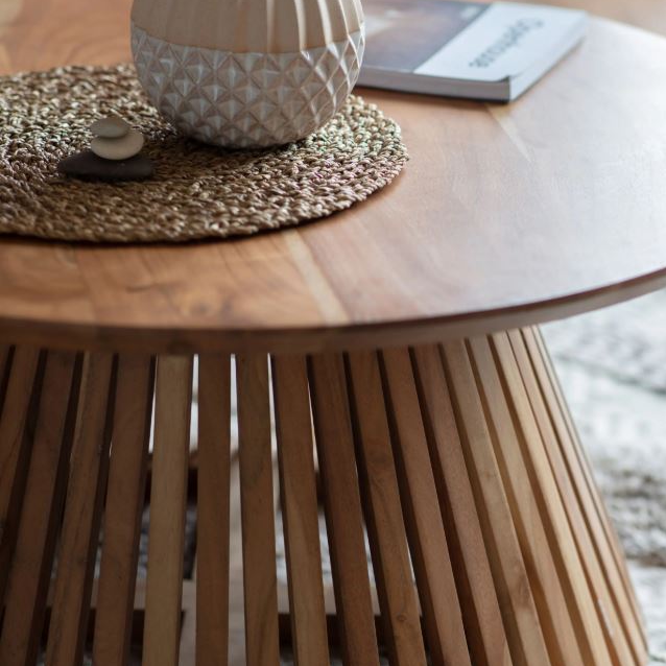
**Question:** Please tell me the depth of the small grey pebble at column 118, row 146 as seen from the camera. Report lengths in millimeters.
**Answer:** ~1101 mm.

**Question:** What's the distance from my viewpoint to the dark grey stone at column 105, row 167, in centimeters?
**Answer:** ~109.1 cm.

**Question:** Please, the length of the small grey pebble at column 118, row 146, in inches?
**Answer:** ~1.3 in.

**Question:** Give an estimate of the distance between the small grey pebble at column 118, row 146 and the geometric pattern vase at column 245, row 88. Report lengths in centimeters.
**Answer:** ~8.7 cm.

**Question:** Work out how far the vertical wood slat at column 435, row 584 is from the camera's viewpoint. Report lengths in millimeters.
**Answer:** ~1172 mm.

